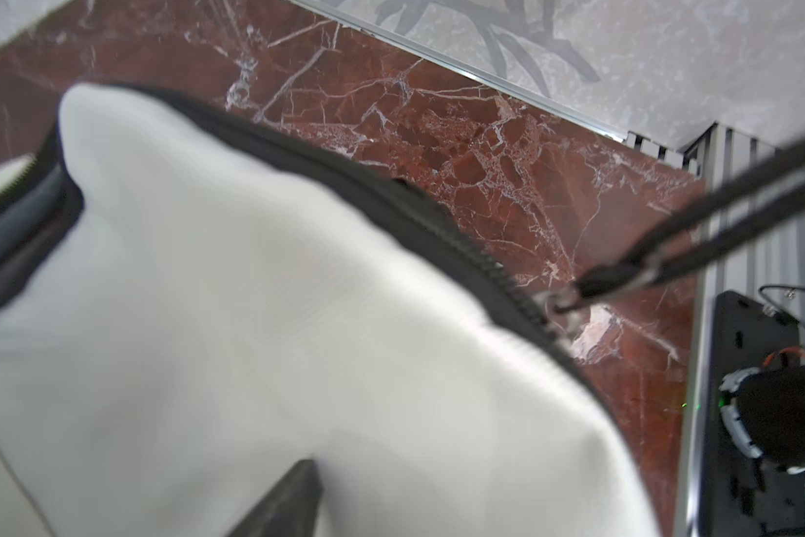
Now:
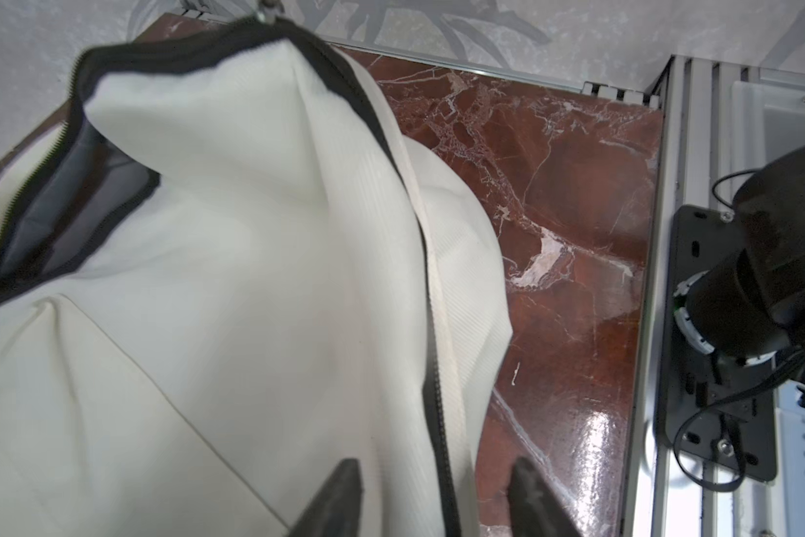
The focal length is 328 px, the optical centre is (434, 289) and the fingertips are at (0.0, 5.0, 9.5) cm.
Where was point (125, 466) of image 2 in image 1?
out of view
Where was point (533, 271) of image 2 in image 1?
[582, 341]
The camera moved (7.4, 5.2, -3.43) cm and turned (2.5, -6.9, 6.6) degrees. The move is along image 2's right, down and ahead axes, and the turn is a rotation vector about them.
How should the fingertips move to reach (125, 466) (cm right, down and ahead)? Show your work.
Same point in image 1: out of view, so can't triangulate
Depth by eye ≈ 14.8 cm
Right of the camera ≈ -14.0 cm
Down from the camera ≈ 7.5 cm
Offset = (right, down, depth) - fingertips = (-14.0, 7.5, 14.8) - (0.0, 5.0, 9.5) = (-14.0, 2.5, 5.3) cm
Between the fingers? no
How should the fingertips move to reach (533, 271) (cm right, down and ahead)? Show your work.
Same point in image 1: (582, 341)
Lens distortion: small
With the camera's turn undone = (582, 341) rotated by (-2.5, 6.9, -6.6) degrees = (640, 339)
Parallax in x = 640 - 533 = 107 px
Pixels from centre = 640 - 434 = 206 px
Depth = (focal length × move right - pixels from centre × move ahead) / parallax = (328 × 7.4 - 206 × (-3.43)) / 107 = (2427.2 - (-706.58)) / 107 = 3133.78 / 107 = 29.3 cm
Right of the camera = (x - centre x) × depth / focal length = (533 - 434) × 29.3 / 328 = 8.8 cm
Down from the camera = (y - centre y) × depth / focal length = (271 - 289) × 29.3 / 328 = -1.6 cm
Offset = (right, down, depth) - fingertips = (8.8, -1.6, 29.3) - (0.0, 5.0, 9.5) = (8.8, -6.6, 19.8) cm
Between the fingers? no
